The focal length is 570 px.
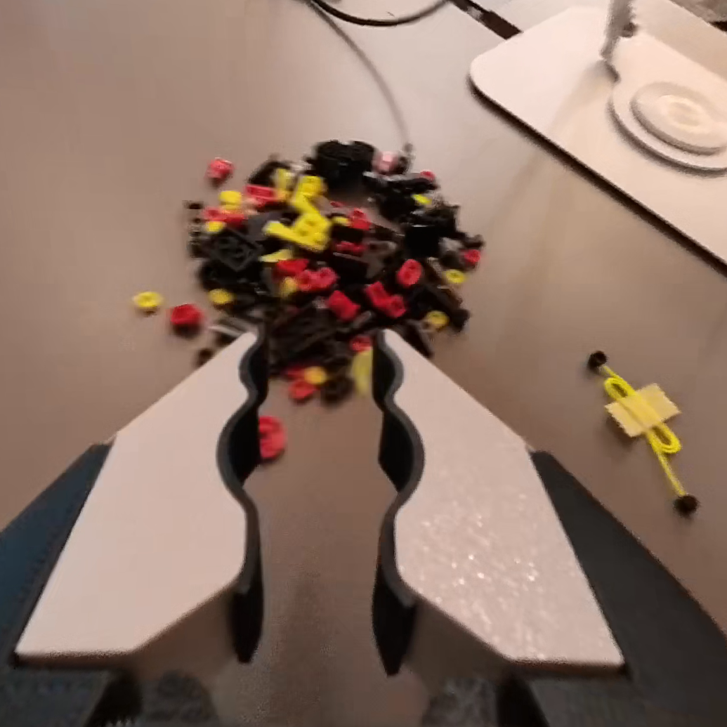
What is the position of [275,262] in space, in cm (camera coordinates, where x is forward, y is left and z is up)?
(23.9, 3.8, 4.2)

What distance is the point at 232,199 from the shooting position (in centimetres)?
25.8

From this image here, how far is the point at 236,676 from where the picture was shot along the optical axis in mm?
163

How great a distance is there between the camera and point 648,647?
2.59 inches

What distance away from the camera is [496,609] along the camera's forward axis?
69mm

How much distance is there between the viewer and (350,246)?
0.802ft

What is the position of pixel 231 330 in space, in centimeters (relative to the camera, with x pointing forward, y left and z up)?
(22.1, 5.3, 1.3)

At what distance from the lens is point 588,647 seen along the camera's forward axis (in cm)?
6.5

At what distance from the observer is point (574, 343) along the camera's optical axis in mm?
262

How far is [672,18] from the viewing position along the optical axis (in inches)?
17.94

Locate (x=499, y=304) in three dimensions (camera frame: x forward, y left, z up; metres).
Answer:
(0.265, -0.061, 0.026)

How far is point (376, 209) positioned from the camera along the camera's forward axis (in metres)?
0.28
